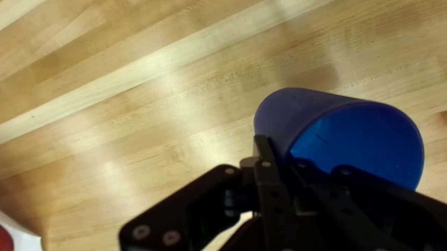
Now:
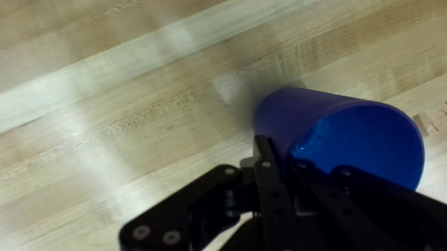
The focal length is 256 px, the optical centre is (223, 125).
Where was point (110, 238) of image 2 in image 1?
[176, 172]
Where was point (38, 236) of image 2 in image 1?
[136, 161]
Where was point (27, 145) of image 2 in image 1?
[132, 102]
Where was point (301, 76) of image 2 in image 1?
[332, 61]
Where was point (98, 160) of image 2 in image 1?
[172, 116]
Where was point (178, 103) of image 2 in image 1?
[226, 80]
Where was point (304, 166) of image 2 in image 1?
on the gripper
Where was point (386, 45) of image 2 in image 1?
[430, 33]
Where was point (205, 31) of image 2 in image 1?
[249, 24]
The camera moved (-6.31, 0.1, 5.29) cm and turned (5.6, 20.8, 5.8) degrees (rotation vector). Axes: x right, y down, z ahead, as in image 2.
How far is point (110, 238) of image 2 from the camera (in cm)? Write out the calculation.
In image 1: (176, 172)
Lens distortion: small
Without the rotation = (176, 172) rotated by (-5.6, -20.8, -5.8) degrees = (73, 218)
Disparity in x = 73 - 110 = -37 px
Pixels from centre = 73 - 223 = -150 px
Depth = (focal length × move right - pixels from centre × move ahead) / disparity = (256 × (-6.31) - (-150) × 5.29) / (-37) = (-1615.36 - (-793.5)) / (-37) = -821.86 / (-37) = 22.2 cm
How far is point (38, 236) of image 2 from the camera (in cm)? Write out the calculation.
In image 1: (136, 161)
Lens distortion: small
Without the rotation = (136, 161) rotated by (-5.6, -20.8, -5.8) degrees = (15, 215)
Disparity in x = 15 - 38 = -23 px
Pixels from centre = 15 - 223 = -208 px
Depth = (focal length × move right - pixels from centre × move ahead) / disparity = (256 × (-6.31) - (-208) × 5.29) / (-23) = (-1615.36 - (-1100.32)) / (-23) = -515.04 / (-23) = 22.4 cm
